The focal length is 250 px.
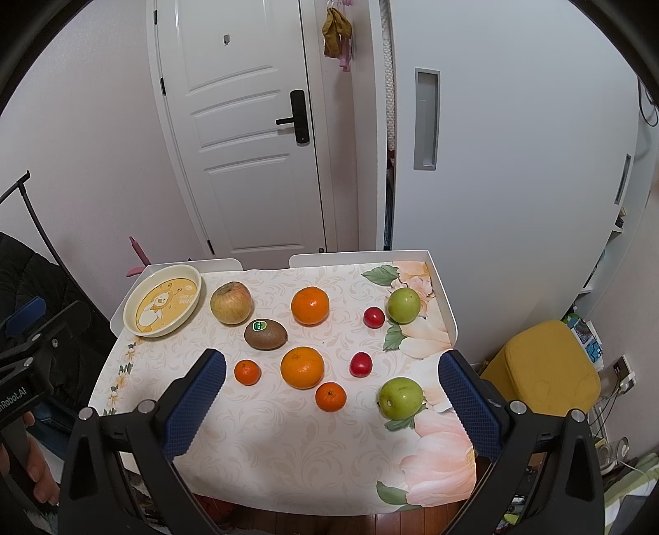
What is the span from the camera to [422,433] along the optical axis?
0.252 metres

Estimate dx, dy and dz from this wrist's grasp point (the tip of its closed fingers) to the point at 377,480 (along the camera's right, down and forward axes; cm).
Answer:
(5.2, 19.1, 8.7)

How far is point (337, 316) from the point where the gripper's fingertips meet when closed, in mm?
278

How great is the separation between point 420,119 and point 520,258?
0.473m

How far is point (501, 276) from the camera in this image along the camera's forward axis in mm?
600

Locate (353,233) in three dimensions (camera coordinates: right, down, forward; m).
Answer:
(0.130, -0.273, 1.440)

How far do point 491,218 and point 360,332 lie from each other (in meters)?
0.404

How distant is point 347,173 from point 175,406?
1.270 m

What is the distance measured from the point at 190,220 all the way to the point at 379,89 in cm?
139.2

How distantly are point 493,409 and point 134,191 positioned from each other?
1.314 meters

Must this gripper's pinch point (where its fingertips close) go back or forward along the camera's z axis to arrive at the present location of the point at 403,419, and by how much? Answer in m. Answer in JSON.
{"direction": "forward", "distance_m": 0.141}

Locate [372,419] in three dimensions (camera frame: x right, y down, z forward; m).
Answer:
(0.051, 0.173, 0.275)

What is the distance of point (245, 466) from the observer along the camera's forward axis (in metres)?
0.234

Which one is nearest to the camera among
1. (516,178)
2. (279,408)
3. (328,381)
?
(279,408)

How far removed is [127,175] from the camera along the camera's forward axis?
781 millimetres

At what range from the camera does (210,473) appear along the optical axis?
0.222 metres

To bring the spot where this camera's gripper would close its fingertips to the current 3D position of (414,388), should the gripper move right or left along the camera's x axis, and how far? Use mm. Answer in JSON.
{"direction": "right", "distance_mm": 93}

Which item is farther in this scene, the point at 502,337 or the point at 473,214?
the point at 502,337

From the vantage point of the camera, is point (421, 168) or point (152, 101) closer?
point (421, 168)

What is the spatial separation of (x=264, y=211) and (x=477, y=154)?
1.172 metres

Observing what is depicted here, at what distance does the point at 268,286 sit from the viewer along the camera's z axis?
0.469 metres

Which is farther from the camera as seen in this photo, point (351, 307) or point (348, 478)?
point (351, 307)

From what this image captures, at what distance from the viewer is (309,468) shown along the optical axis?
234 millimetres

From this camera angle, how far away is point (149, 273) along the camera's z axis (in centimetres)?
50.2

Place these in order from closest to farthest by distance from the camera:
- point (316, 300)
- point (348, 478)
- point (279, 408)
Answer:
1. point (348, 478)
2. point (279, 408)
3. point (316, 300)

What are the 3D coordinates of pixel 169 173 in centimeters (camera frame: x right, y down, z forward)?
(-88.3, -58.8, 109.0)

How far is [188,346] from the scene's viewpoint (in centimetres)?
37.3
